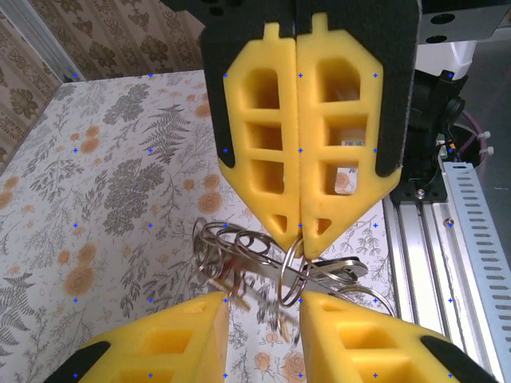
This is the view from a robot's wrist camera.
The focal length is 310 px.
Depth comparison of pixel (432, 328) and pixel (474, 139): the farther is pixel (474, 139).
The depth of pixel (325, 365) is 0.061 metres.
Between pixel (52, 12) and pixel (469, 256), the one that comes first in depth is pixel (469, 256).
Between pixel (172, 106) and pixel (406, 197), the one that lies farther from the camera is pixel (172, 106).
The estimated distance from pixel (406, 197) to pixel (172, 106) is 0.471 metres.
